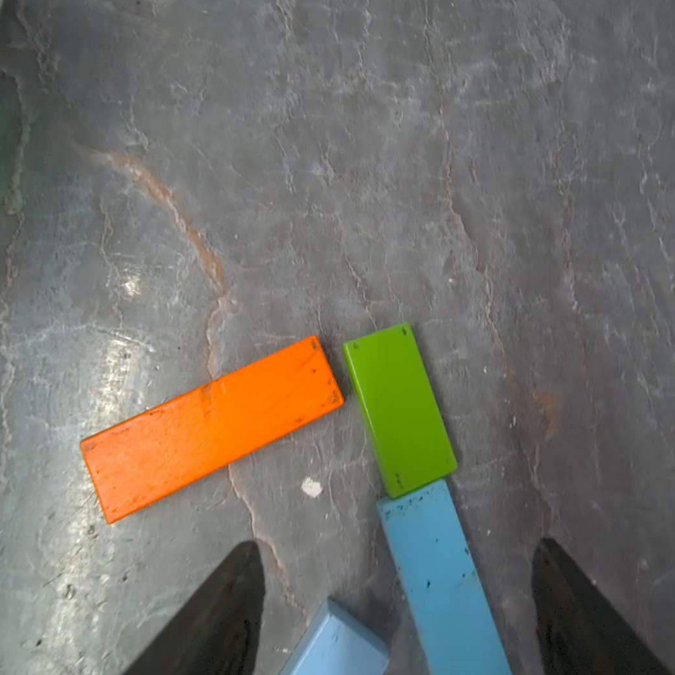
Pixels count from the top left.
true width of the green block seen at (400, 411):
1.2in
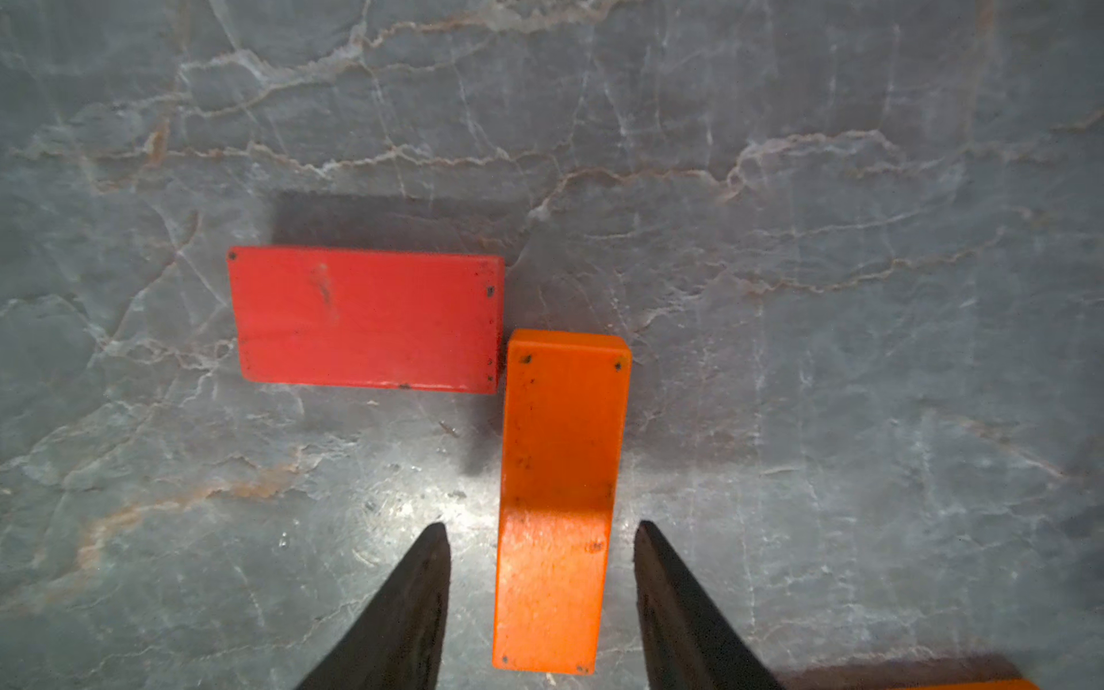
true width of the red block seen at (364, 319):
1.2in
